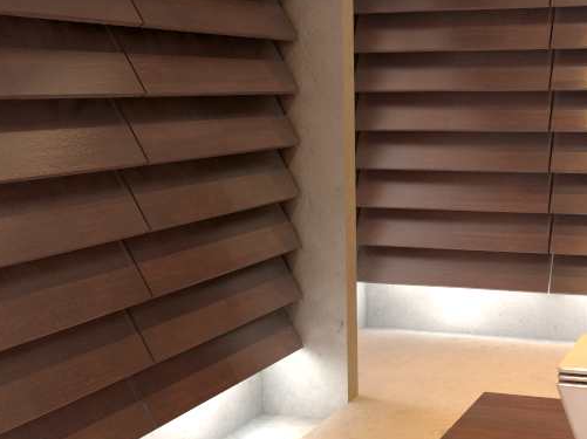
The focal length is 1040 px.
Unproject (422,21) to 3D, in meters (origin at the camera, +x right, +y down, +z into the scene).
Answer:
(0.62, -0.95, 4.95)

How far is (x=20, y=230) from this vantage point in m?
2.52

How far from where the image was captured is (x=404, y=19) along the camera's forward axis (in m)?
4.99

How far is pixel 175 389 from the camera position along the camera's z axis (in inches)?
125

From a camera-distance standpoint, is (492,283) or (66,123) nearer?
(66,123)

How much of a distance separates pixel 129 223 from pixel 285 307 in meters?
1.16

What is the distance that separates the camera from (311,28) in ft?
12.3

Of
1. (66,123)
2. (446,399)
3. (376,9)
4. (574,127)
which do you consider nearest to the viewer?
(66,123)

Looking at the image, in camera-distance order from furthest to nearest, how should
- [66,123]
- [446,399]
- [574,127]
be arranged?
[574,127] → [446,399] → [66,123]

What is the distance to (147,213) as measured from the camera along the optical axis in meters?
2.97

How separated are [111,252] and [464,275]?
2.43 m

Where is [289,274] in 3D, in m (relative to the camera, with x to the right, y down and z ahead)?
(-0.01, 0.20, 3.87)

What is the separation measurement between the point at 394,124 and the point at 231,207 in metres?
1.82

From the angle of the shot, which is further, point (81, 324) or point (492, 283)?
point (492, 283)

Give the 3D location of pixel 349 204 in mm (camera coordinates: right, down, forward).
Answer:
(207, -56, 3801)

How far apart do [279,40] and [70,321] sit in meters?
1.54

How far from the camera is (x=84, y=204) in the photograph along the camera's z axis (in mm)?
2768

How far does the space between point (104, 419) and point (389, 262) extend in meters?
2.50

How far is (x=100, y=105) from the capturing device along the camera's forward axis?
2.87 m

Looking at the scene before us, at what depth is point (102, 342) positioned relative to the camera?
286cm

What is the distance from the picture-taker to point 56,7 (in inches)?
101

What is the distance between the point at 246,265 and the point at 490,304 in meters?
1.99

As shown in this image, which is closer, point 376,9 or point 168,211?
point 168,211
